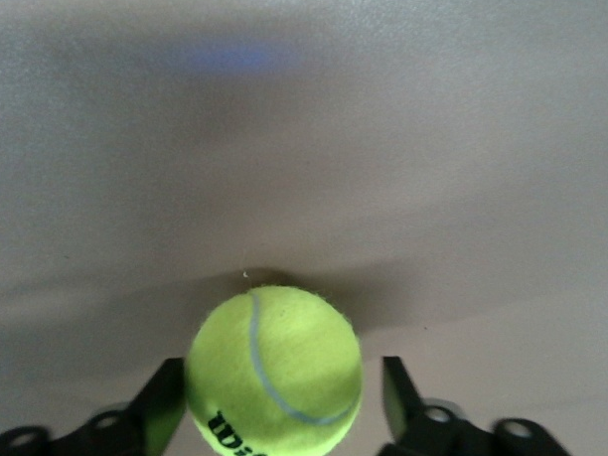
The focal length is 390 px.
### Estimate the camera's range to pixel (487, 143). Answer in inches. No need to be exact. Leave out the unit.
6

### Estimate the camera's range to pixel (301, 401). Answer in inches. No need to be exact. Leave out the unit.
5

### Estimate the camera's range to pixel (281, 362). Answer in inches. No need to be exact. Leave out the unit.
5

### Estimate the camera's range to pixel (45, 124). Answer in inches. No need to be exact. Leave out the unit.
5

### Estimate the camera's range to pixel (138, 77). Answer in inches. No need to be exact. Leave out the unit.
5

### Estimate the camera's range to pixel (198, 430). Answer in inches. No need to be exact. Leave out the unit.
8

